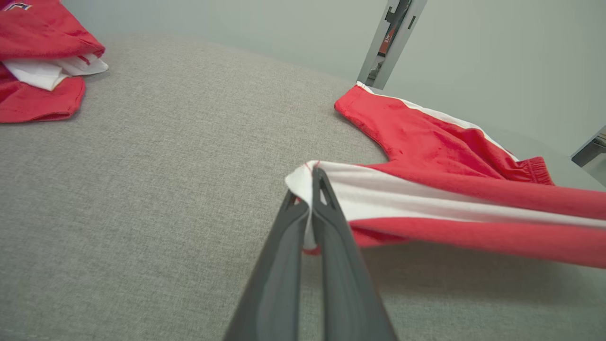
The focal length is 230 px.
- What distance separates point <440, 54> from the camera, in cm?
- 71 cm
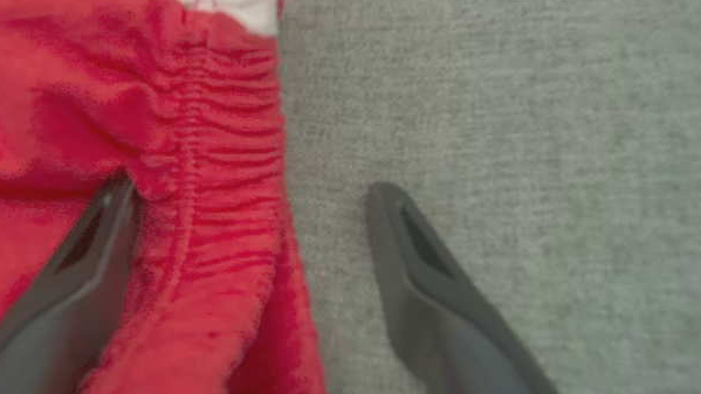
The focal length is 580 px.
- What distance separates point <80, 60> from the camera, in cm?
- 9 cm
